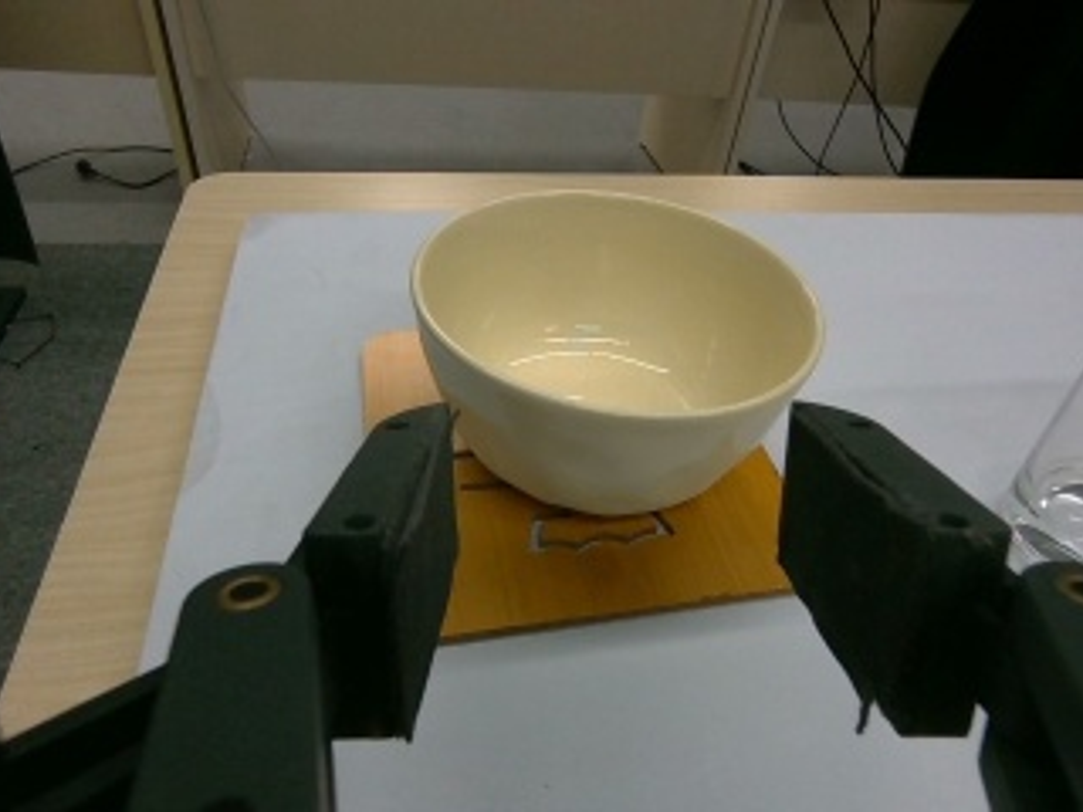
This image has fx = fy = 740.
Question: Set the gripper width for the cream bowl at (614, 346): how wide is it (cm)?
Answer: 10.7 centimeters

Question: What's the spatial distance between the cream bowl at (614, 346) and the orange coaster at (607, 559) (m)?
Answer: 0.088 meters

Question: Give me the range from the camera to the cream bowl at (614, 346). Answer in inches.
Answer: 10.9 inches

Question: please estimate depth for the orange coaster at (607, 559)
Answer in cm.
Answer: 22.1 centimeters

